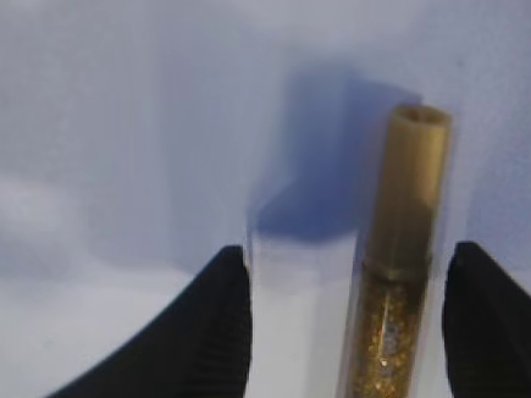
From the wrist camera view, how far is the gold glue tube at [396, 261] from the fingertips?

Roughly 0.4 in.

